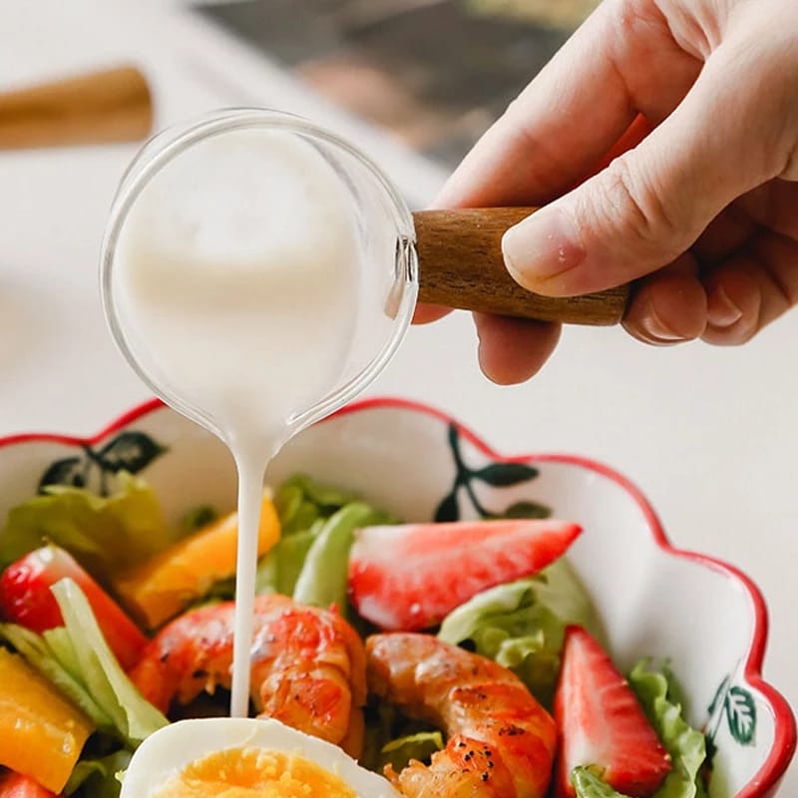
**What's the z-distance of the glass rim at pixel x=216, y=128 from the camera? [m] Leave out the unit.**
0.337

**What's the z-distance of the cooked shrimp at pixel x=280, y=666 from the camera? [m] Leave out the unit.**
0.397

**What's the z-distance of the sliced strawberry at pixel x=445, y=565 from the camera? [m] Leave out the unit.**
0.431

